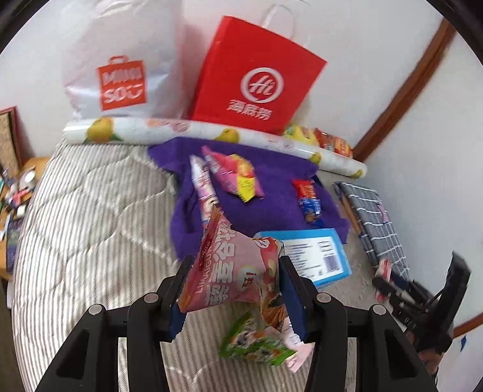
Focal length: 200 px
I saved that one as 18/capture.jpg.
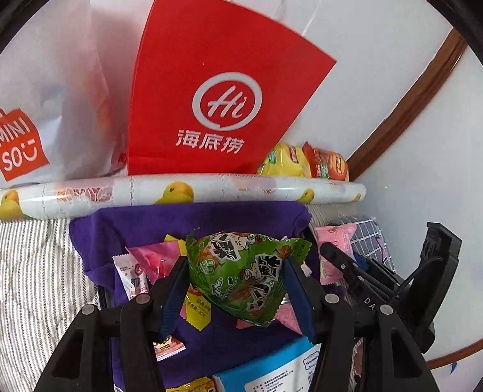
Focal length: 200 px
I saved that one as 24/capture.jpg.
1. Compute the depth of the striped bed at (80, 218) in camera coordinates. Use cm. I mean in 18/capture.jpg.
Roughly 20.9 cm from the viewpoint.
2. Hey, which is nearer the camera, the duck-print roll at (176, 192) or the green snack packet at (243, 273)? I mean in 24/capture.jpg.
I'd say the green snack packet.
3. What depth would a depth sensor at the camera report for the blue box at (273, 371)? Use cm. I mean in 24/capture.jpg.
Estimated at 13.9 cm.
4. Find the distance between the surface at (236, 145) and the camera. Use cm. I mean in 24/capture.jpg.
Looks like 28.2 cm.
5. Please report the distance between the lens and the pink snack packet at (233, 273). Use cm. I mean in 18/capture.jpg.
About 9.2 cm.
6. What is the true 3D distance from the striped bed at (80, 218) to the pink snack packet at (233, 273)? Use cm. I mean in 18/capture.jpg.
Around 25.3 cm.
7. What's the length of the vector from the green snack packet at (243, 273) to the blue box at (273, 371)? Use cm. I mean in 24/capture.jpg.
Straight line: 14.3 cm.
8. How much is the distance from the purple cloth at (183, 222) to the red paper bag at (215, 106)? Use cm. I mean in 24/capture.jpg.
Looks like 15.4 cm.
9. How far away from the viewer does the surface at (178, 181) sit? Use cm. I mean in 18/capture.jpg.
Depth: 28.8 cm.
